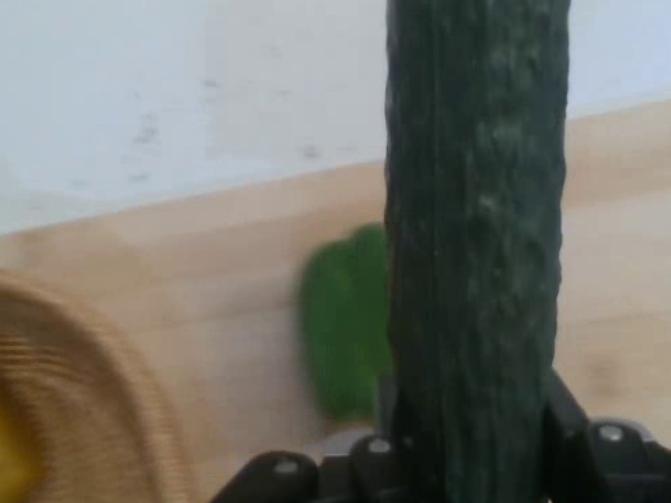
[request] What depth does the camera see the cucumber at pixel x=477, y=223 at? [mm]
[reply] 140mm
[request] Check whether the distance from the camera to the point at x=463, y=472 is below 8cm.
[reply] nope
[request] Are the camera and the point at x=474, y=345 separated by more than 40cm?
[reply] nope
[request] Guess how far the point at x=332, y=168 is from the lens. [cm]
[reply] 42.9cm
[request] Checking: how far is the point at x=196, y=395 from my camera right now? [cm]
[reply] 41.3cm
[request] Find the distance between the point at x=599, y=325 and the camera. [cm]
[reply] 38.9cm
